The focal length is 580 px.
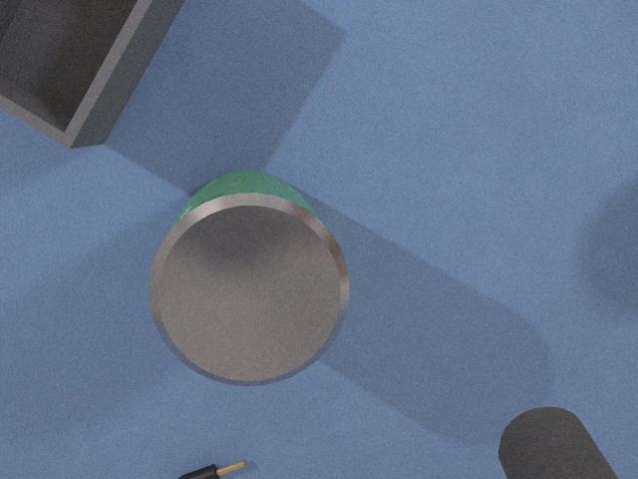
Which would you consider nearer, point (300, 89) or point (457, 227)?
point (300, 89)

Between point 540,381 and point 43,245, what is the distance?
0.973ft

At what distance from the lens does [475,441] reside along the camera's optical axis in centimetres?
35.7

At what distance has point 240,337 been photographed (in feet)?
0.687

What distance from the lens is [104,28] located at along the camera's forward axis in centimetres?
28.1

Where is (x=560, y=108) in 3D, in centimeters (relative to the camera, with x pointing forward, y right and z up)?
(32.3, 13.1, 7.1)

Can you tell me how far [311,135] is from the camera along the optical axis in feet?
1.009

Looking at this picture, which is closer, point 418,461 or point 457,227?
point 457,227

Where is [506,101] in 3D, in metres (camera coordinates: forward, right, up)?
(0.318, 0.101, 0.074)

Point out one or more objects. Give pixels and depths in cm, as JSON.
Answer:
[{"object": "bin", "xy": [48, 57], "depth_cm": 28.0}, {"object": "plug", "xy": [213, 471], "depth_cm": 32.9}, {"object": "can", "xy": [248, 281], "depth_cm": 20.6}]

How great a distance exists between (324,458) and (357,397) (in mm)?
43

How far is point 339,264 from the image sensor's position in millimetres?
210

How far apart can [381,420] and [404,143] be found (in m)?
0.163

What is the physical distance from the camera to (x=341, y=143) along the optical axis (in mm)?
311

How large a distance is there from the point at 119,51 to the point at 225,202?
0.277 feet

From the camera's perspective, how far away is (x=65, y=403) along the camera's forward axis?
319 millimetres

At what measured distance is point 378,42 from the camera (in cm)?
30.3
